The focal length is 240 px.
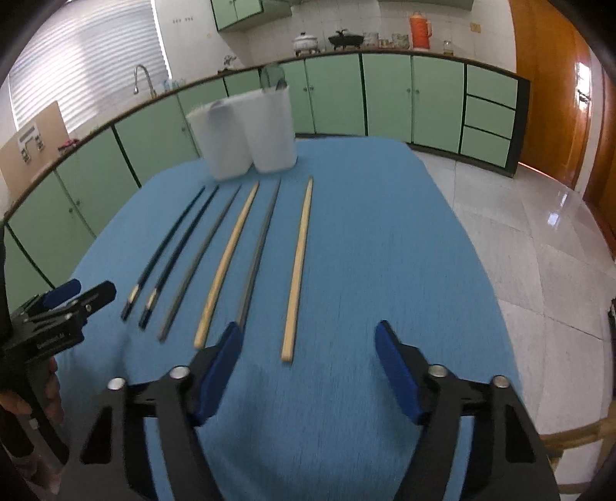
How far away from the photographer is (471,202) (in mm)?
1024

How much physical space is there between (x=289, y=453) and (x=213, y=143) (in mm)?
363

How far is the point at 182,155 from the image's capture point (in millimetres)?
1344

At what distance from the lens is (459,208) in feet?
3.268

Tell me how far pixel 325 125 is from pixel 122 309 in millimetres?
1997

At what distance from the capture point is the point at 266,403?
12.4cm

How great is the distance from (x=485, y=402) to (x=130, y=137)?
5.475 ft

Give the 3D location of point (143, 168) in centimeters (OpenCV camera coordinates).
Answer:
(-104.2, -59.2, 114.5)

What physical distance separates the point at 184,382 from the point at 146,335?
148 mm

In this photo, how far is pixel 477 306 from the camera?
14.3cm

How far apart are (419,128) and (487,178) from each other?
59.2 cm

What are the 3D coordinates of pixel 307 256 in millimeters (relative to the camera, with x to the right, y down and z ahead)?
(0, -5, 205)

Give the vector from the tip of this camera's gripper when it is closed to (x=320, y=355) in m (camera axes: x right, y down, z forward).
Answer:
(0.007, 0.022, 0.013)

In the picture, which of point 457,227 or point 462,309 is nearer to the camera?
point 462,309

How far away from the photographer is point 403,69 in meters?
1.088

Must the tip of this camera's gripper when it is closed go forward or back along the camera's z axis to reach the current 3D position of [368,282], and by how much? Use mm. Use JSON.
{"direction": "forward", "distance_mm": 47}

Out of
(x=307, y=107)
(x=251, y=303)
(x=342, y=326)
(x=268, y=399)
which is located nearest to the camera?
(x=268, y=399)

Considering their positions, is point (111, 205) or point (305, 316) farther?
point (111, 205)

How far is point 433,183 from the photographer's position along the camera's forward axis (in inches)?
10.47

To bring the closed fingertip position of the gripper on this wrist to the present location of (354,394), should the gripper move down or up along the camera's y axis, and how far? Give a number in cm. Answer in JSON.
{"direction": "down", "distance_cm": 4.0}

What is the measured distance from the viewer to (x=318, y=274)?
0.189 m

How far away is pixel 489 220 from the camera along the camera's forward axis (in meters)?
0.911

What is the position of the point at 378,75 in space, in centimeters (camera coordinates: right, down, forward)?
(48.6, -129.6, 121.4)

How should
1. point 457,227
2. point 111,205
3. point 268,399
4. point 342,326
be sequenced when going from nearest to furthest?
point 268,399
point 342,326
point 457,227
point 111,205

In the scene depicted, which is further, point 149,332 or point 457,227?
point 457,227

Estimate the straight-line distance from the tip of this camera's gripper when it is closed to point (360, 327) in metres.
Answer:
0.041

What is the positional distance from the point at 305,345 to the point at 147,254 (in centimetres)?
23.6
